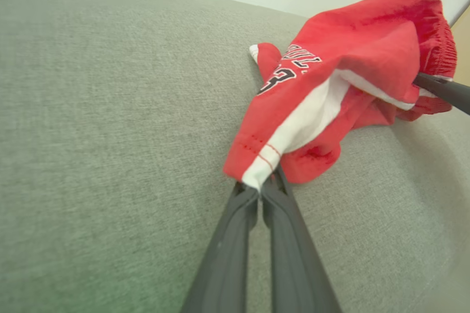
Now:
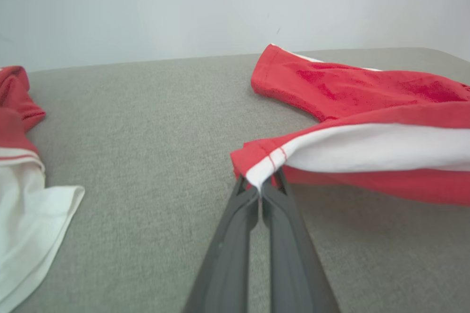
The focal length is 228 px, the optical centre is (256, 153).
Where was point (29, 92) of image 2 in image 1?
out of view
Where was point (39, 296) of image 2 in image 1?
out of view
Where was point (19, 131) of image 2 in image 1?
out of view
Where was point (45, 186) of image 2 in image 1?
out of view
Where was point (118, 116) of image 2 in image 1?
out of view
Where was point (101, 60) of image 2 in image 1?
out of view
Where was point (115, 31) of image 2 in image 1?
out of view
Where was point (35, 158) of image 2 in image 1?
out of view
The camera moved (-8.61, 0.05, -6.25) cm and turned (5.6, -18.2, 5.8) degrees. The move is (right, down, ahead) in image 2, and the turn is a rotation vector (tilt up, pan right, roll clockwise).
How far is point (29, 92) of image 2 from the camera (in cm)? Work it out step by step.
Match in image 1: out of view, so can't triangulate
Estimated depth ~ 25.3 cm
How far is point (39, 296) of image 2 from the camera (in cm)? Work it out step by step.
Match in image 1: out of view, so can't triangulate
Estimated depth ~ 11.3 cm
